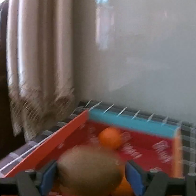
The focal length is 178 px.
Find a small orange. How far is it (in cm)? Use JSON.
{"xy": [110, 137], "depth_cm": 28.8}
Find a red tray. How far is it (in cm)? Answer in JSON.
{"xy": [151, 150], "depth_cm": 29.5}
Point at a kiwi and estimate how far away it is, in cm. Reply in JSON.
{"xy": [91, 173], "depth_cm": 12.0}
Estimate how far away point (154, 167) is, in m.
0.27
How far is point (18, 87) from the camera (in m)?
0.51
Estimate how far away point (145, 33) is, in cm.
42.1
